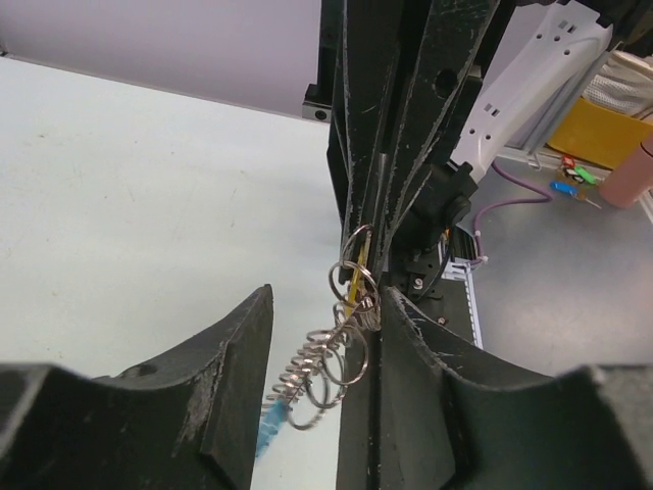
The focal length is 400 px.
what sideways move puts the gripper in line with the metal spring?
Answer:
right 1.3 centimetres
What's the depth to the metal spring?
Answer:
15.5 centimetres
